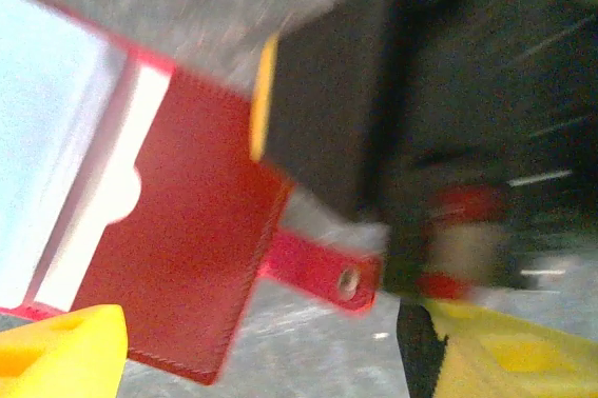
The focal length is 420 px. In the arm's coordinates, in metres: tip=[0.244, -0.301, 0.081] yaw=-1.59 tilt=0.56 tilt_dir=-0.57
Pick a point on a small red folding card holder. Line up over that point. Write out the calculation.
Small red folding card holder: pixel (192, 244)
Where the gripper would land: (207, 255)
Offset right in the image ≈ -0.005 m
Offset up in the image ≈ 0.005 m
Image right, in the arm's axes = (cos(yaw), sin(yaw)) = (cos(-1.59), sin(-1.59)) = (-0.019, -1.000)
Image up, in the arm's axes = (-sin(yaw), cos(yaw)) = (1.000, -0.019)
Move = offset right · image right + offset up · image up = -0.005 · (-0.019, -1.000) + 0.005 · (1.000, -0.019) = (0.005, 0.005) m
Goal = tip + move = (0.244, -0.301) + (0.005, 0.005) = (0.249, -0.296) m
Length of the move = √(0.005² + 0.005²) = 0.007 m
Lined up before moving (within 0.02 m)? 0.007 < 0.02, so yes
